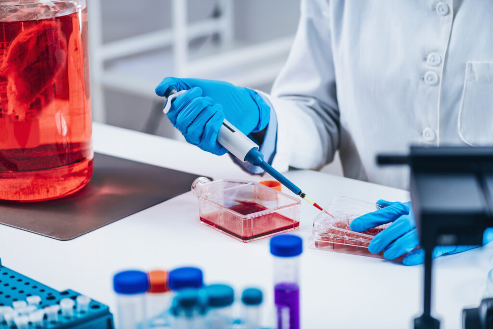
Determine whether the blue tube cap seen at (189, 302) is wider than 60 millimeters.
No.
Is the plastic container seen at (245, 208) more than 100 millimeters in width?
No.
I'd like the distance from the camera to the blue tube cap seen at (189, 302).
About 696 millimeters.
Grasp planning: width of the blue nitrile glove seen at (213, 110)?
About 95 millimeters.
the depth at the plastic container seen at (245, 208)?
About 1018 millimeters.
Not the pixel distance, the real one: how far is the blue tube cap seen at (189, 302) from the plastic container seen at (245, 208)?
About 331 millimeters.
